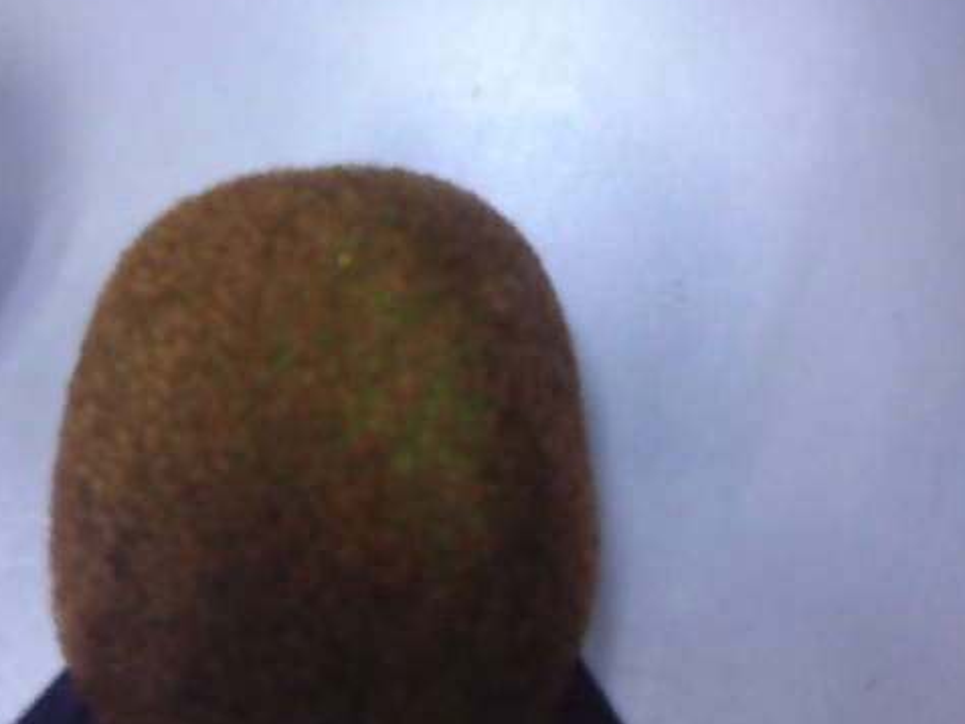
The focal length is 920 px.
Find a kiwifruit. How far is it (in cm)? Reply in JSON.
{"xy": [322, 502], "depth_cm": 8.2}
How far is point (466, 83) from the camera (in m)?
0.14
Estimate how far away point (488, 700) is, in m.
0.08
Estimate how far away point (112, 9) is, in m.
0.16
